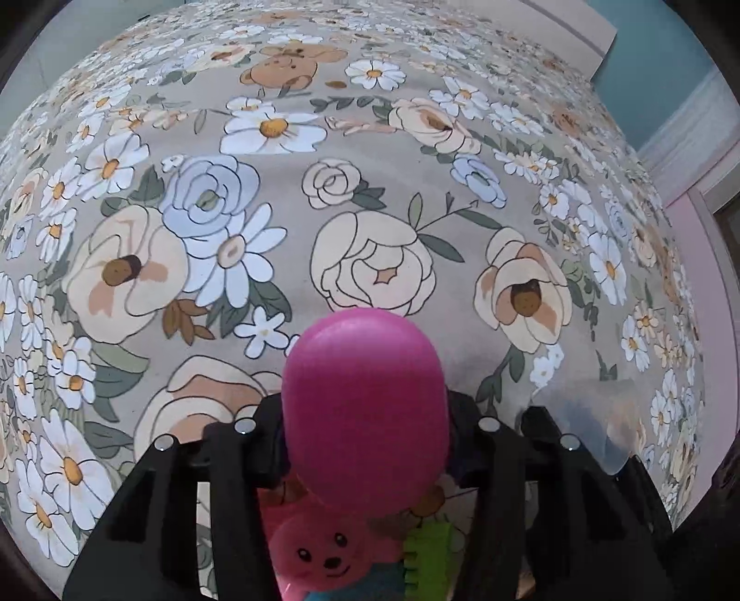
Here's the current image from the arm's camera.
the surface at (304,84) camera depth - 8.0 in.
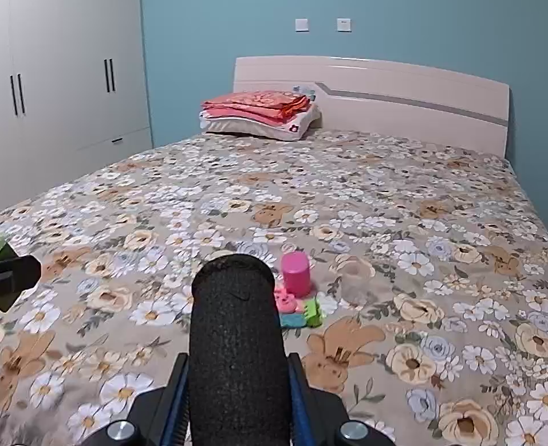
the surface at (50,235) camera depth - 32.3 in.
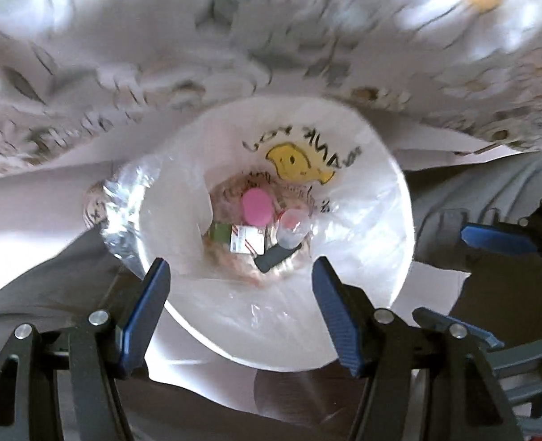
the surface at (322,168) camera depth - 13.1 in.
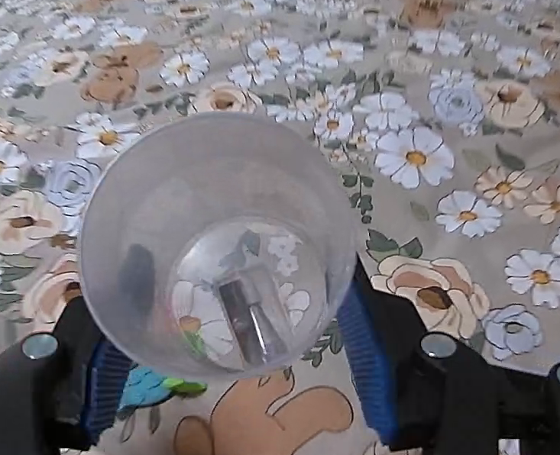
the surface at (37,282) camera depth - 14.5 in.
